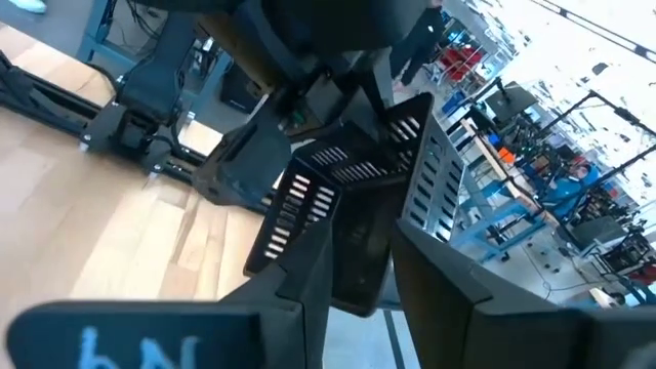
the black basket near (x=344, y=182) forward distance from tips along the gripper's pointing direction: 6.4 in
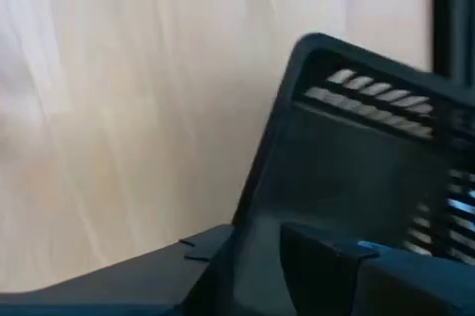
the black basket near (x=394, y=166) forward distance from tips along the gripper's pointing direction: 4.0 in
